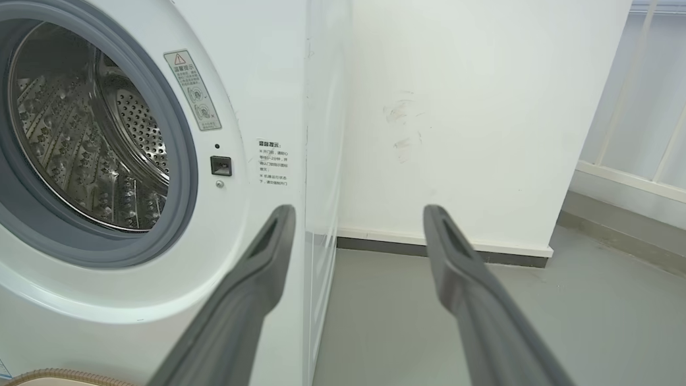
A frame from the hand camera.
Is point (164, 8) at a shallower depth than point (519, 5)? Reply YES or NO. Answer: YES.
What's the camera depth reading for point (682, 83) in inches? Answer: 46.1 in, roughly.
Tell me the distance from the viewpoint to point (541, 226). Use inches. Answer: Estimated at 40.0 in.
